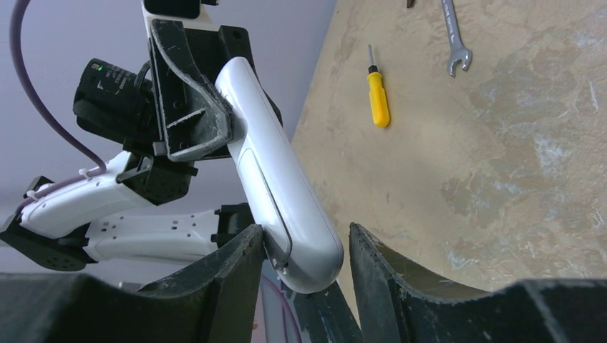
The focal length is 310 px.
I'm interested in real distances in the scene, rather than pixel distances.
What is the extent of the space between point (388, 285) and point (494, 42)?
259 mm

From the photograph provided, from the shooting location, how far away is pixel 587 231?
16.8 cm

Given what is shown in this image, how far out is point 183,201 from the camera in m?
0.778

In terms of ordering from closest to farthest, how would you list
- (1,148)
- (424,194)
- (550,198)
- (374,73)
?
1. (550,198)
2. (424,194)
3. (374,73)
4. (1,148)

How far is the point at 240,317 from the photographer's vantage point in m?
0.098

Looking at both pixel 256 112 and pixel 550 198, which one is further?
pixel 550 198

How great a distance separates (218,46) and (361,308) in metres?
0.222

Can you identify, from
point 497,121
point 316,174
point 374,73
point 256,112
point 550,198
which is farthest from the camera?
point 316,174

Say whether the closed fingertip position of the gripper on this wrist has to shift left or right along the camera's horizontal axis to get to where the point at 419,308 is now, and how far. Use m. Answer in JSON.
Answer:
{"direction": "right", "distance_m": 0.022}

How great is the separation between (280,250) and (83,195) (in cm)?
34.8

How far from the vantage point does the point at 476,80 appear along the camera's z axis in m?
0.263

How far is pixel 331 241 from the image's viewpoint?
0.130 m

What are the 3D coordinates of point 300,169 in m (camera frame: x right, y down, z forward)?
(-0.004, -0.003, 0.149)

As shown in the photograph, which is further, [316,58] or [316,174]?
[316,58]

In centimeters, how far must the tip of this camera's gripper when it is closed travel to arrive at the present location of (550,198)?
15.6

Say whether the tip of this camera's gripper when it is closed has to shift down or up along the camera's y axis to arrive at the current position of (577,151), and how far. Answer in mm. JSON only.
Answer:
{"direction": "up", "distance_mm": 41}

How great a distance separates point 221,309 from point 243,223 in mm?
421

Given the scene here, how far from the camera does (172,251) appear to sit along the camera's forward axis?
0.475 meters

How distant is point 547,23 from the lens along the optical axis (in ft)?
0.700

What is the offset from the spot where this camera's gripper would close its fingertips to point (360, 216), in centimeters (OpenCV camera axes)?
(6.6, 2.6, 24.3)

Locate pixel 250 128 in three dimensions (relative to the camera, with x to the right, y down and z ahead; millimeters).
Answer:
(-30, -24, 160)

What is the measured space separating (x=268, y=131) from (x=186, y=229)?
375 mm

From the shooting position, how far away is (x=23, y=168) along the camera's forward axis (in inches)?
26.08

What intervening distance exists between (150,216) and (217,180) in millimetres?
299

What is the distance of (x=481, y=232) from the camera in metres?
0.228

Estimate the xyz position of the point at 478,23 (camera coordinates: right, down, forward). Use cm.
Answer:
(15.0, -13.5, 27.3)

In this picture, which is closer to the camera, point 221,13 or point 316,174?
point 316,174
